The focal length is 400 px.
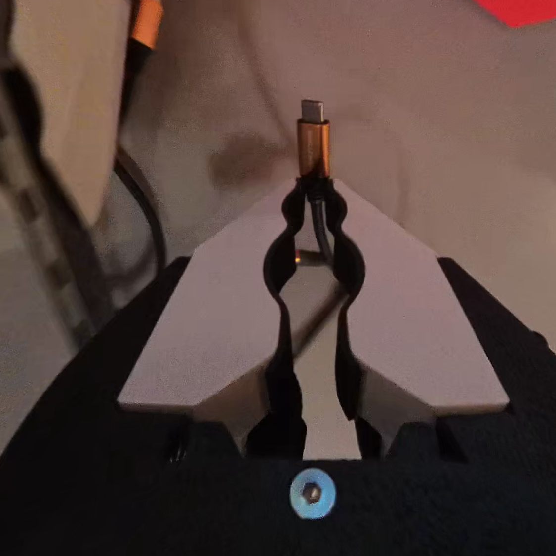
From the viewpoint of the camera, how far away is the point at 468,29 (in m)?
0.229

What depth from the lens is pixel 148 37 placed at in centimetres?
17.0

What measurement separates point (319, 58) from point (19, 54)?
15.7 centimetres

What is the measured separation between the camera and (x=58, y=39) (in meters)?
0.089

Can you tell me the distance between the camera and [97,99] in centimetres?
10.0

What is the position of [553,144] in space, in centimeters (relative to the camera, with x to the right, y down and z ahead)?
(21.7, -10.5, 27.7)

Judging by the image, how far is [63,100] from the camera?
9.6cm

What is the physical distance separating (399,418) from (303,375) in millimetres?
178

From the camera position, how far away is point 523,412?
6.3cm

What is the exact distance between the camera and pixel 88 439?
0.223ft

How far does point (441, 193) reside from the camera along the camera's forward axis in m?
0.252

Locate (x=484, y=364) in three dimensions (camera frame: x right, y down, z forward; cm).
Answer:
(3.7, 1.5, 7.0)

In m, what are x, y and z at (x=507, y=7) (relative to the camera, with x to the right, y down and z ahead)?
(0.148, -0.174, 0.216)

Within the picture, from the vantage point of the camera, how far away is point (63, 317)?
0.123m
